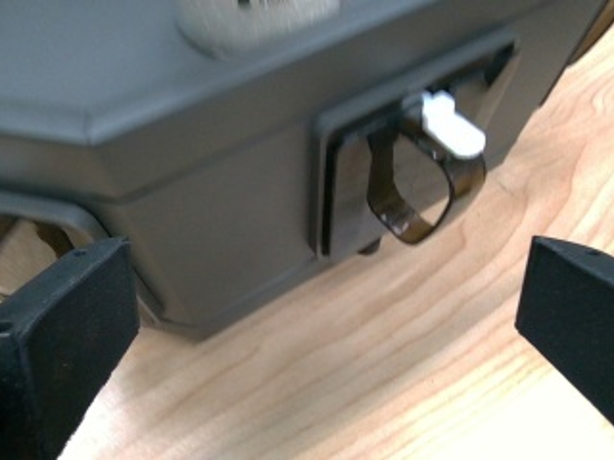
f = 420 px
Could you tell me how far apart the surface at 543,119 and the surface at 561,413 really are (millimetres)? It comes to 196 mm.
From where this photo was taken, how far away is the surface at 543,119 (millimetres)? I'd say 294 mm.
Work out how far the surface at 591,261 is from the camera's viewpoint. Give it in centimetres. I'd say 7.8 cm.
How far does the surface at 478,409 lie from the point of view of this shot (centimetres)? Its depth is about 18.9 cm.
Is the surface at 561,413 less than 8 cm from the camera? no
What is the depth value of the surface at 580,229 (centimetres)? 24.3 cm, roughly.
